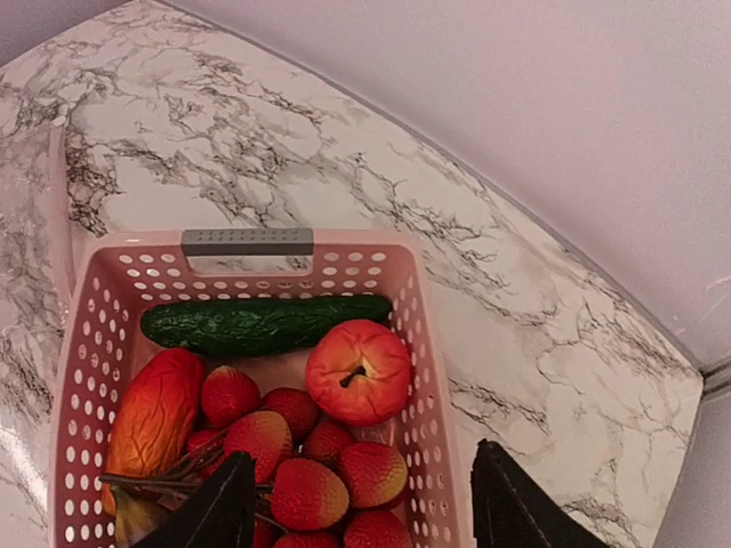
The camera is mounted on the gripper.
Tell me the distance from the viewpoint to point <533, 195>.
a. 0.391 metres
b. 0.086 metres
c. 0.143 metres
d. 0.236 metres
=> a. 0.391 metres
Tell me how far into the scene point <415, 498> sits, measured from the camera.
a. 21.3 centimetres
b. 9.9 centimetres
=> a. 21.3 centimetres
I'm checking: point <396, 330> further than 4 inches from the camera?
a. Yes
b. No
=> a. Yes
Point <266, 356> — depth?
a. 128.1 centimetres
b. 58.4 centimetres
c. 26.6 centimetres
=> c. 26.6 centimetres
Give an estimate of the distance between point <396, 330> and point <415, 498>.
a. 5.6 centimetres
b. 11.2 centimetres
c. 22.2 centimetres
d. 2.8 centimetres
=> b. 11.2 centimetres
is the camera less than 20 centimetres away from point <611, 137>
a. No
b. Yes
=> a. No
